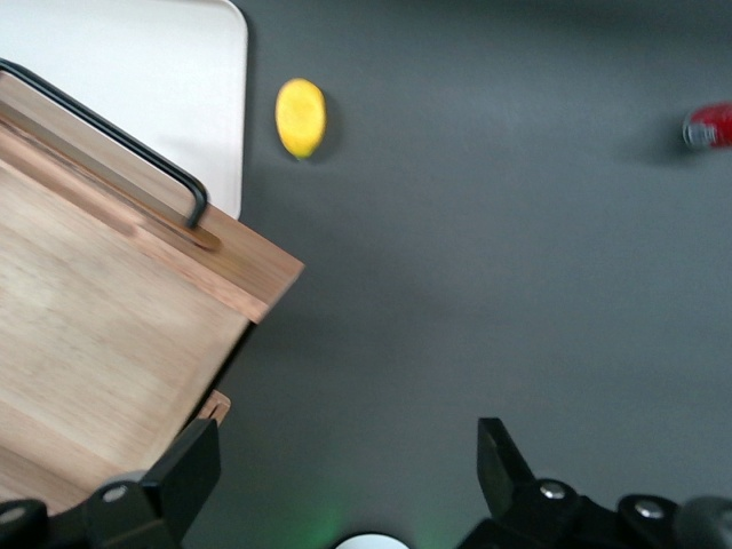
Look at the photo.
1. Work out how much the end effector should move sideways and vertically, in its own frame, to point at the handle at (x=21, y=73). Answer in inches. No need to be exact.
To line the gripper up with the handle at (x=21, y=73) in its own frame, it should move 7in left and 6in up.
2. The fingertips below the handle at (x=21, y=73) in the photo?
Yes.
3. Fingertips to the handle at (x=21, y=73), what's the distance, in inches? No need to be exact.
Straight-line range from the fingertips to the handle at (x=21, y=73): 10in.
